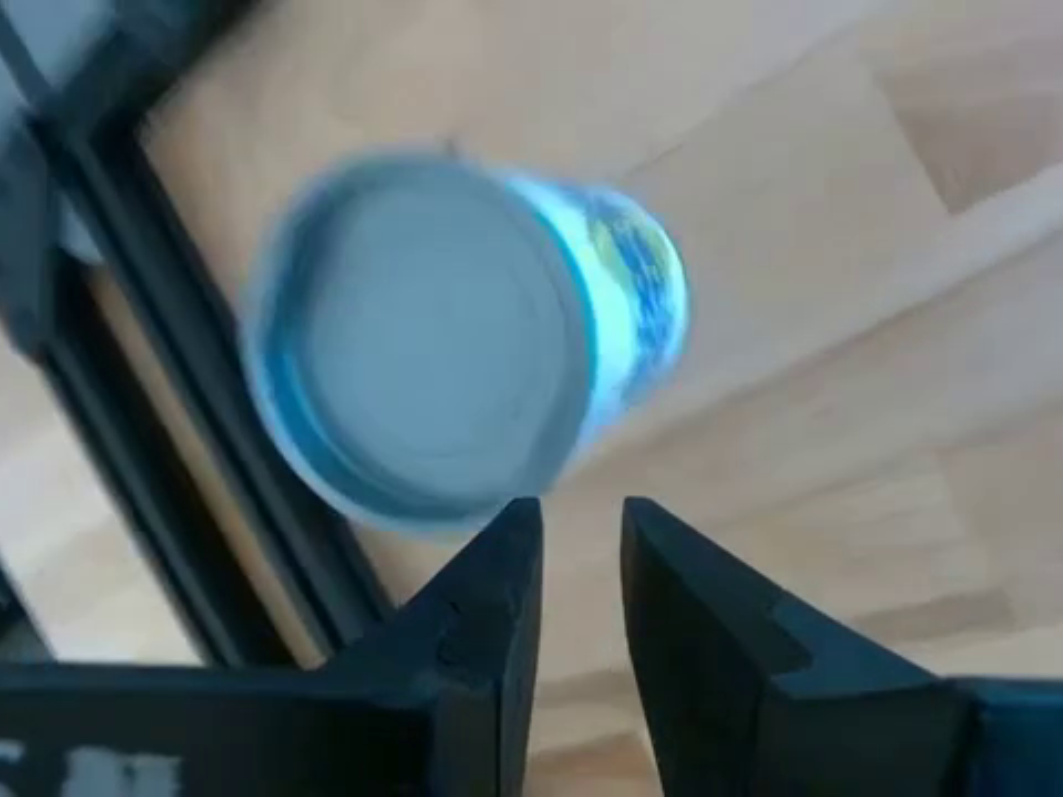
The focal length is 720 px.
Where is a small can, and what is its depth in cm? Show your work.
Location: (463, 317)
Edges: (422, 535), (495, 168)
Size in pixels = √((495 − 422)² + (535 − 168)²) = 374 px
Actual size ≈ 6.2 cm
Distance from the camera = focal length × actual size / size in pixels = 720 × 6.2 / 374 = 11.9 cm
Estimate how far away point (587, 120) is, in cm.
17.8
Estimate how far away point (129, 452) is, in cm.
25.2
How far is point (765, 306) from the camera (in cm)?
17.3
